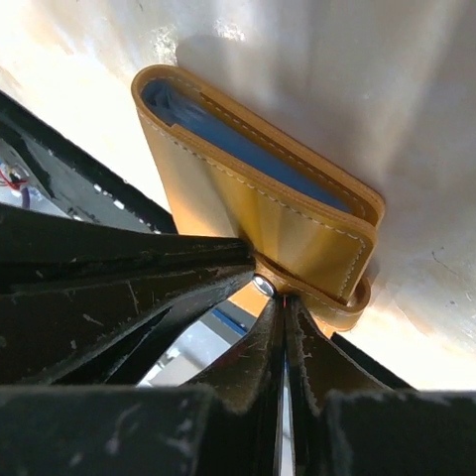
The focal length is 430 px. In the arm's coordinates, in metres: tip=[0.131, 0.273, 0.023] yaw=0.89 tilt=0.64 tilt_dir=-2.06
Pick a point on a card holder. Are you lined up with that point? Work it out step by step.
Card holder: pixel (253, 188)
Going straight down, the gripper lands at: (314, 267)
Offset right in the picture ≈ -0.010 m
Offset up in the picture ≈ 0.054 m
Picture right, in the arm's axes = (cos(yaw), sin(yaw)) = (cos(0.89), sin(0.89)) = (0.629, 0.777)
Picture up, in the arm's axes = (-sin(yaw), cos(yaw)) = (-0.777, 0.629)
Move = offset right * picture right + offset up * picture up = -0.010 * (0.629, 0.777) + 0.054 * (-0.777, 0.629) = (-0.048, 0.026) m
Goal = tip + move = (0.131, 0.273) + (-0.048, 0.026) = (0.083, 0.299) m
Distance to move = sqrt((-0.048)^2 + 0.026^2) = 0.055 m
Lined up (within 0.02 m)? 0.055 >= 0.02, so no
